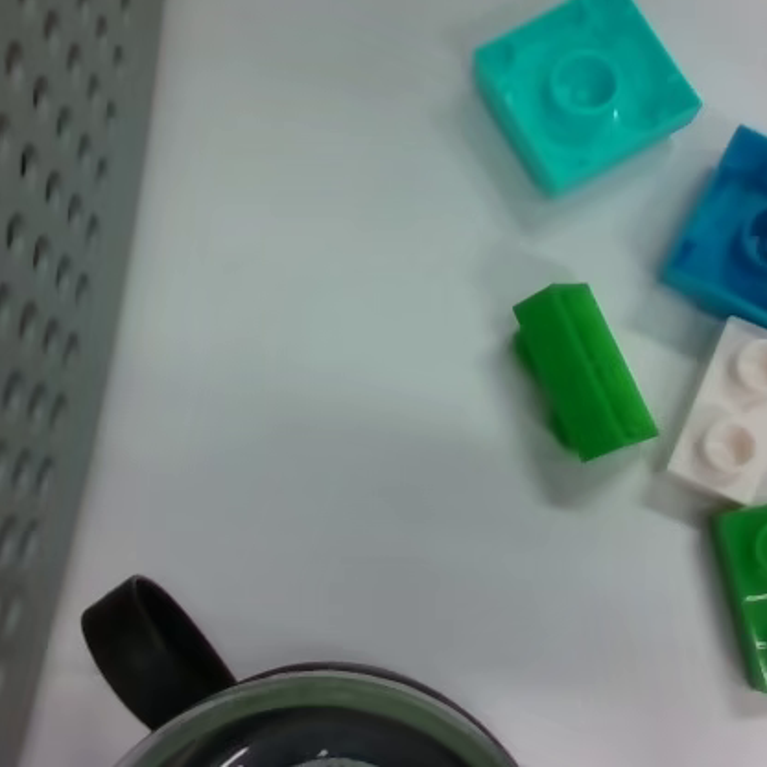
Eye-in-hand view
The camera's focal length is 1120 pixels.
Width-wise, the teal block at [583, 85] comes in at 3.4 centimeters.
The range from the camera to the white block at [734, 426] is 20.0 centimeters.
